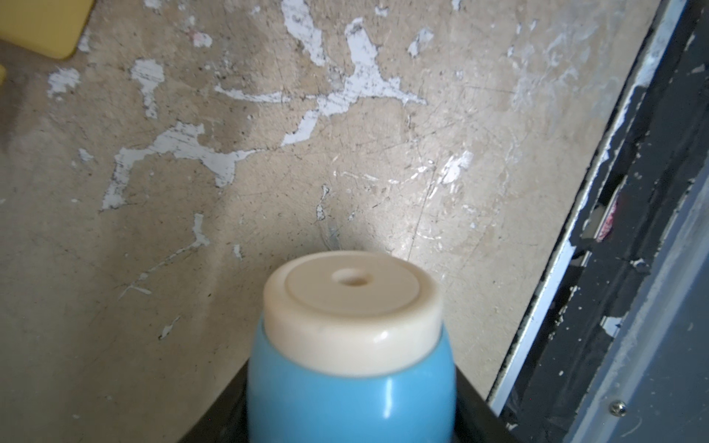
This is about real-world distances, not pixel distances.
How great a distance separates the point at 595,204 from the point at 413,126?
0.112 meters

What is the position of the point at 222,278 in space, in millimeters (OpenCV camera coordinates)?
(-67, 30, 128)

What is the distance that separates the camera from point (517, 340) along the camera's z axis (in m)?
0.150

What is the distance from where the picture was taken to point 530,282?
0.473ft

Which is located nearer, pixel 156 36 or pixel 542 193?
pixel 156 36

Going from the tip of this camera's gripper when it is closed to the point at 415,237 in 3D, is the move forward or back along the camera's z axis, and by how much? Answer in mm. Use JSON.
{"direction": "forward", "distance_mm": 38}

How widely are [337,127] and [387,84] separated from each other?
3.1cm

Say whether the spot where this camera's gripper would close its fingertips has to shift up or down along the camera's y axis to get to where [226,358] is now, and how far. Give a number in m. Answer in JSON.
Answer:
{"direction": "down", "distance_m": 0.021}

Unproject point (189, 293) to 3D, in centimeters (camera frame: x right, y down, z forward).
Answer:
(-8.3, 3.7, 12.7)

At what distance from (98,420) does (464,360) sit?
0.208 metres

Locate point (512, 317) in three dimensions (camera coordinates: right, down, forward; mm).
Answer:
(95, 56, 147)

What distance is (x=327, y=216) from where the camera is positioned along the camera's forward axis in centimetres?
12.7

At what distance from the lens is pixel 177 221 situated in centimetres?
12.1

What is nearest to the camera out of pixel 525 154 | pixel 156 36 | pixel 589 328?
pixel 156 36

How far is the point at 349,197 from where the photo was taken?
0.414ft

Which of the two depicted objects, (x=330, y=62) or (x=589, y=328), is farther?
(x=589, y=328)

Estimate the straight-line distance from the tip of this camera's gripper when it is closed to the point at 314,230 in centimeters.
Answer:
5.8

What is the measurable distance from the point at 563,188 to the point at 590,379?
4.66 inches

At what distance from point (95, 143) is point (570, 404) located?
0.298m

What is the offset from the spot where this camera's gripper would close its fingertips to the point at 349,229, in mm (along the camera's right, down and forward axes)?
(-1, -45, 34)

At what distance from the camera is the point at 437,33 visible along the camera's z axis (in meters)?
0.117

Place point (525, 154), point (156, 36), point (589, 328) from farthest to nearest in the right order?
1. point (589, 328)
2. point (525, 154)
3. point (156, 36)

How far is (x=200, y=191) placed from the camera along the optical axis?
0.391 ft

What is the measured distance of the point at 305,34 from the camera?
0.112 m

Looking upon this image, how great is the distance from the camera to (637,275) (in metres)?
0.147

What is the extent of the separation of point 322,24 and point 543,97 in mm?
114

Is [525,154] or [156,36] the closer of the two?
[156,36]
